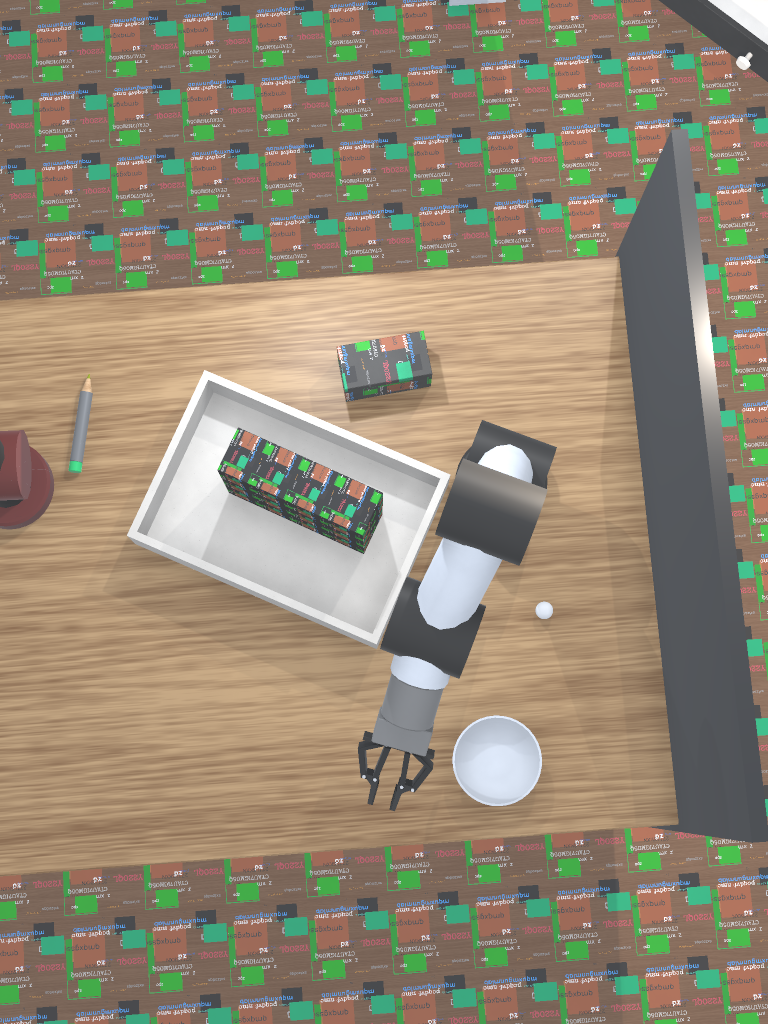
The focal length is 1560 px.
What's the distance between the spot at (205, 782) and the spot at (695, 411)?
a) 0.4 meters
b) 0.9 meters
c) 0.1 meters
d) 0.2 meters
b)
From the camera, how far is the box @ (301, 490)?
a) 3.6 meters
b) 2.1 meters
b)
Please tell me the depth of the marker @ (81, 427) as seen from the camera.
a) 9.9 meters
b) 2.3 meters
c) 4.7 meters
b)
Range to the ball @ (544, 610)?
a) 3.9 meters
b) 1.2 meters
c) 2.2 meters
c)
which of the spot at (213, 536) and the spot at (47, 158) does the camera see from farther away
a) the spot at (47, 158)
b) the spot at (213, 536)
a)
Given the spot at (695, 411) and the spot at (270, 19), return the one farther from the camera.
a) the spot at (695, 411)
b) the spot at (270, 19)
b)
